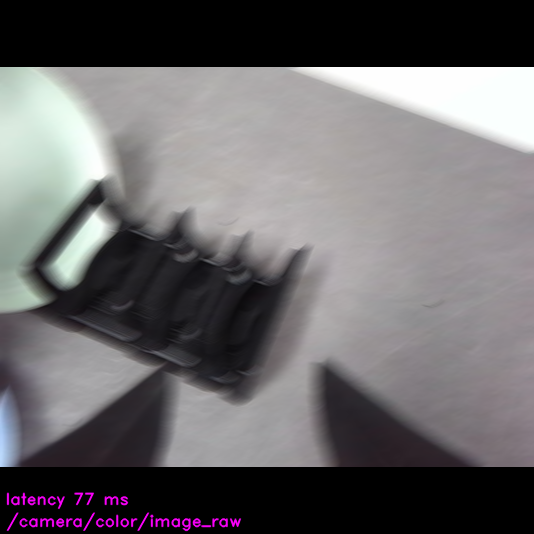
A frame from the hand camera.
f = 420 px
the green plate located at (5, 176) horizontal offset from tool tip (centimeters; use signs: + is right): -19.7
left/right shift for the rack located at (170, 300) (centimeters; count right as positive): -6.5
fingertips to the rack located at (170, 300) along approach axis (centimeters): 23.1
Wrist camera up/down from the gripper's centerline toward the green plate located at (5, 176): up
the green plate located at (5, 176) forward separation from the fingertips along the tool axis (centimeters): 25.0
